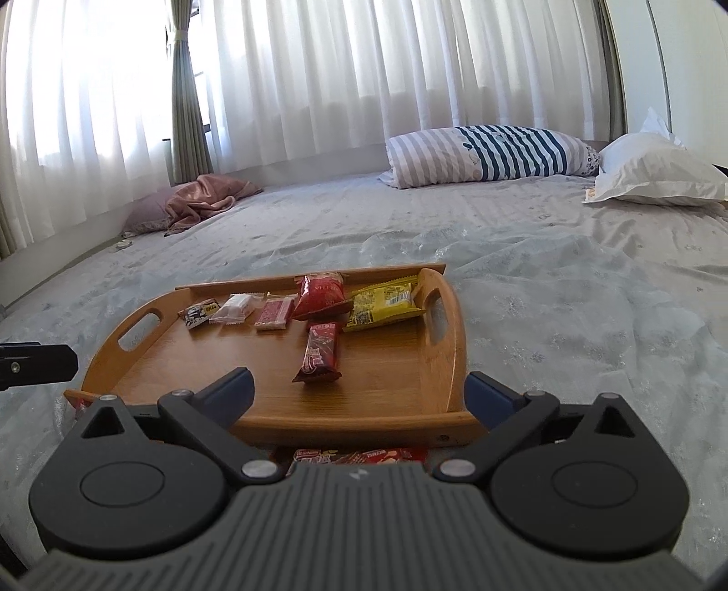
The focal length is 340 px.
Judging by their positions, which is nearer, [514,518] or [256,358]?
[514,518]

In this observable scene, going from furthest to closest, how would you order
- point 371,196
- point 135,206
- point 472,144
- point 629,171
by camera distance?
point 135,206 → point 472,144 → point 371,196 → point 629,171

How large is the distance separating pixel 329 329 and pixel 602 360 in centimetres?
24.0

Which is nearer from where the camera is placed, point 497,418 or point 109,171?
point 497,418

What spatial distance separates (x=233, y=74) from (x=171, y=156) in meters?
0.556

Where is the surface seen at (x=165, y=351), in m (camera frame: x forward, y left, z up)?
(0.325, 0.215, -0.067)

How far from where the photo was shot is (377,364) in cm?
27.0

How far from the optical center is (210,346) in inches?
12.77

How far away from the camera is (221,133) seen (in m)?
1.626

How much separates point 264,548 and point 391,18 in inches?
73.35

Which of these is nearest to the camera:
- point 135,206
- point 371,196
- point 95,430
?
point 95,430

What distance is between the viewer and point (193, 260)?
0.662 m

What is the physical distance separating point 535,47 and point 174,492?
1.945 meters

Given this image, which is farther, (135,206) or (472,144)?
(135,206)

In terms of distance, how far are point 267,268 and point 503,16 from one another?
5.743 ft

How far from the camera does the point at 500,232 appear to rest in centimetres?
57.0

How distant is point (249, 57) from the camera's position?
55.91 inches

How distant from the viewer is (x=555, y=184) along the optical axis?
0.973 meters

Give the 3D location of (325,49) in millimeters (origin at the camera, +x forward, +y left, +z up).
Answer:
(1402, 183, 1220)

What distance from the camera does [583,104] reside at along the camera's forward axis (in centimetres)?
128.9

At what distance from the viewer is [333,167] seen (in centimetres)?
167.4

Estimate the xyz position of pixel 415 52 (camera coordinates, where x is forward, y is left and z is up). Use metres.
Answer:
(1.338, -0.264, 1.153)

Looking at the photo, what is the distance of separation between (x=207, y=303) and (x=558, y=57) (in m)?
1.886
